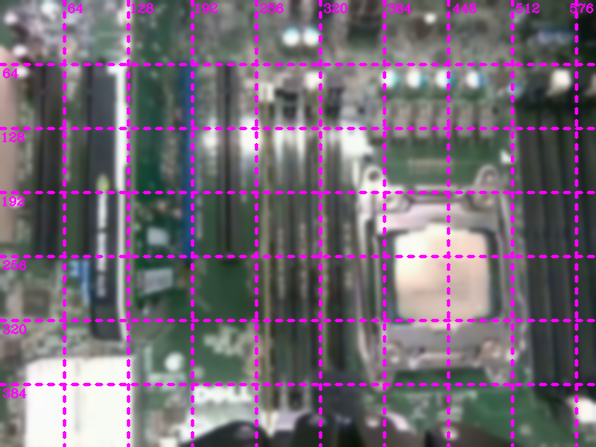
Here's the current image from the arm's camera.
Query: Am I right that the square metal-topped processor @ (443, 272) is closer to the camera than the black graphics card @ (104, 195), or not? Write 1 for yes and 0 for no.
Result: 0
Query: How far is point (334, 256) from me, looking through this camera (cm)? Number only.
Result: 20.2
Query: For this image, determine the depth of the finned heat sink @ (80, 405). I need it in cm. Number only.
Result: 18.4
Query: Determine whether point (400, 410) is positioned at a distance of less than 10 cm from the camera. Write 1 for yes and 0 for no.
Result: 0
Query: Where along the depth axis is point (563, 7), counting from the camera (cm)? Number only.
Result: 21.9
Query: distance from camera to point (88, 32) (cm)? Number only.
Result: 20.9
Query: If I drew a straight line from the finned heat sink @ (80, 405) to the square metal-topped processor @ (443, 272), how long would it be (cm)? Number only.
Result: 16.6
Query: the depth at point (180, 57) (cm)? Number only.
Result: 19.2
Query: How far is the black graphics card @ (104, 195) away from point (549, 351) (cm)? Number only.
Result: 20.1
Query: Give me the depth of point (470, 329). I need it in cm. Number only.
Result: 19.6
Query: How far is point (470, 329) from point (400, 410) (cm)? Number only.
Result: 4.9
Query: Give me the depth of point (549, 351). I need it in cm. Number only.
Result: 20.1
